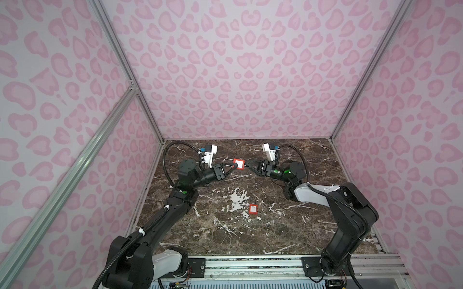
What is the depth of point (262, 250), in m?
0.79
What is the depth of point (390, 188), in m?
0.83
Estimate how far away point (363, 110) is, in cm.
98.3
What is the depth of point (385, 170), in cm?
84.9
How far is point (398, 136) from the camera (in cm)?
77.6
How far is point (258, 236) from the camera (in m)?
0.83
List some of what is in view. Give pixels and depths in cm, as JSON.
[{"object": "aluminium diagonal frame bar", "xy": [58, 190], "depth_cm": 54.6}]
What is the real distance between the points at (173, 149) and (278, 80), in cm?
76.3
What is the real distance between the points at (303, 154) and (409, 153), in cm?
49.8
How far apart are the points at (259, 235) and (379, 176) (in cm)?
65.6
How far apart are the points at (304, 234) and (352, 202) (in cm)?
37.3
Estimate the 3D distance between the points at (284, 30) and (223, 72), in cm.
33.3
